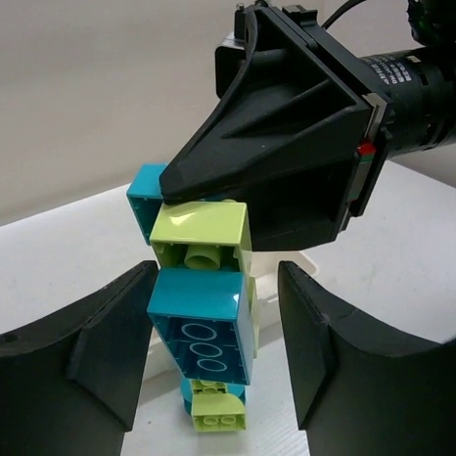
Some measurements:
Does the yellow-green lego at column 217, row 412 measure less than 2 cm from side to side?
A: No
B: Yes
A
What's the distance to the yellow-green lego at column 217, row 412 from the camera position?
A: 32.5 cm
B: 55.1 cm
A
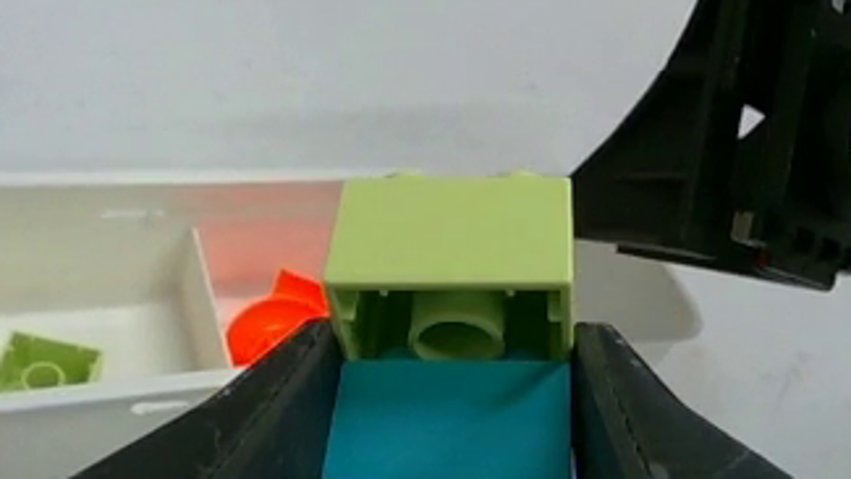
What's the distance to the cyan-blue lego at column 446, row 477 from the camera position?
A: 51.3 cm
B: 12.9 cm
C: 25.7 cm
D: 6.5 cm
B
